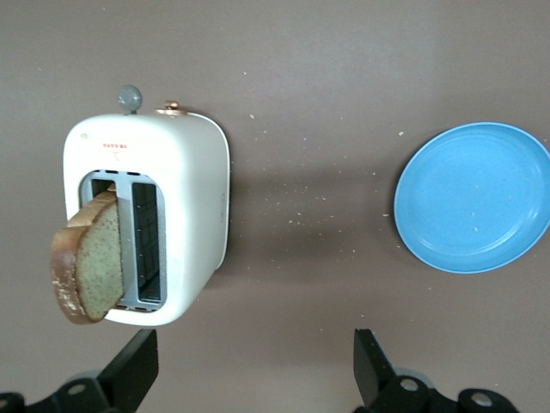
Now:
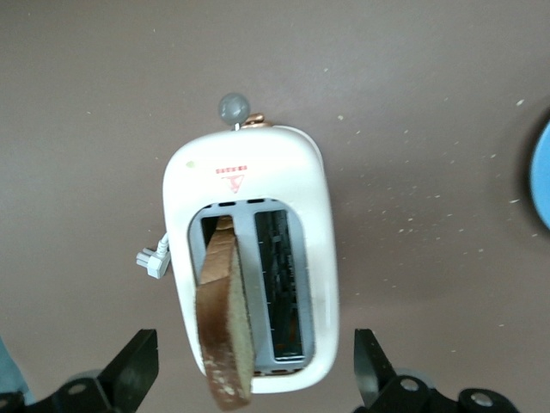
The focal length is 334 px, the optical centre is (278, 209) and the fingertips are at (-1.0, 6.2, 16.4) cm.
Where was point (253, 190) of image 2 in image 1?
[129, 165]
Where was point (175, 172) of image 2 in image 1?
[72, 139]
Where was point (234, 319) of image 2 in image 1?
[90, 257]
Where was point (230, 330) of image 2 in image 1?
[78, 263]
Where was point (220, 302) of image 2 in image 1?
[72, 241]
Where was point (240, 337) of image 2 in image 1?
[97, 272]
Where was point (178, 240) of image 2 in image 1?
[71, 193]
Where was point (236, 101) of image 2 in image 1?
[130, 93]
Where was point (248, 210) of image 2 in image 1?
[128, 179]
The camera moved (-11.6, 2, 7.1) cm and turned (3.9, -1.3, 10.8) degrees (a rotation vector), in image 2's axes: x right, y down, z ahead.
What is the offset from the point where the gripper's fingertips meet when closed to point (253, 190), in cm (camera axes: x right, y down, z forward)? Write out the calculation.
Match in image 1: (129, 165)
Lens distortion: small
Corrected for the turn = (129, 165) rotated by (-3.9, 1.3, -10.8) degrees = (135, 216)
Disparity in x = 135 − 253 = -118 px
Pixels from centre = 135 − 278 = -143 px
Depth = (focal length × move right − pixels from centre × move ahead) ÷ disparity = (334 × (-11.6) − (-143) × 7.1) ÷ (-118) = (-3874.4 − (-1015.3)) ÷ (-118) = -2859.1 ÷ (-118) = 24.2 cm
Right of the camera = (x − centre x) × depth ÷ focal length = (253 − 278) × 24.2 ÷ 334 = -1.8 cm
Down from the camera = (y − centre y) × depth ÷ focal length = (190 − 209) × 24.2 ÷ 334 = -1.4 cm
From the fingertips = (right, down, depth) − fingertips = (-1.8, -1.4, 24.2) − (-1.0, 6.2, 16.4) = (-0.8, -7.6, 7.8) cm
Would closing now pinch that exact spot? no
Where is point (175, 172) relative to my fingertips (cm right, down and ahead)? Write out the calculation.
Match in image 1: (72, 139)
Lens distortion: small
Corrected for the turn = (72, 139) rotated by (-3.9, 1.3, -10.8) degrees = (77, 201)
Disparity in x = 77 − 175 = -98 px
Pixels from centre = 77 − 278 = -201 px
Depth = (focal length × move right − pixels from centre × move ahead) ÷ disparity = (334 × (-11.6) − (-201) × 7.1) ÷ (-98) = (-3874.4 − (-1427.1)) ÷ (-98) = -2447.3 ÷ (-98) = 25.0 cm
Right of the camera = (x − centre x) × depth ÷ focal length = (175 − 278) × 25.0 ÷ 334 = -7.7 cm
Down from the camera = (y − centre y) × depth ÷ focal length = (172 − 209) × 25.0 ÷ 334 = -2.8 cm
From the fingertips = (right, down, depth) − fingertips = (-7.7, -2.8, 25.0) − (-1.0, 6.2, 16.4) = (-6.7, -9.0, 8.6) cm
Would closing now pinch that exact spot? no
